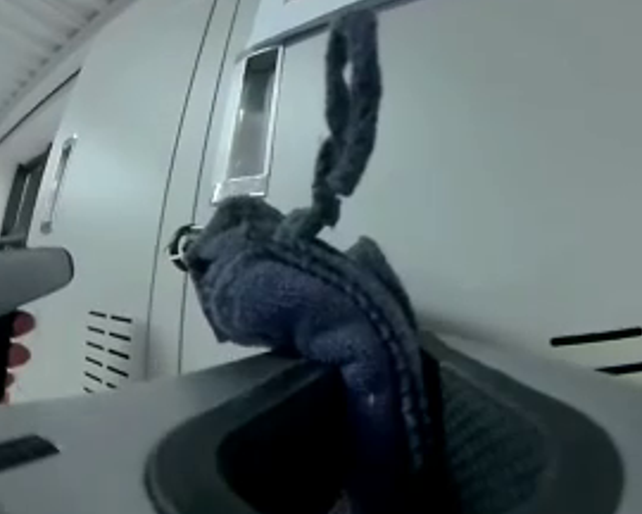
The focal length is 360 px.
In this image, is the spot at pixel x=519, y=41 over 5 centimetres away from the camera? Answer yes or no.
Yes.
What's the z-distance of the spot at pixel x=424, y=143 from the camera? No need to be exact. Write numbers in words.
Fourteen centimetres.
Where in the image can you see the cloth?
x=326, y=324
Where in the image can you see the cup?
No cup visible.
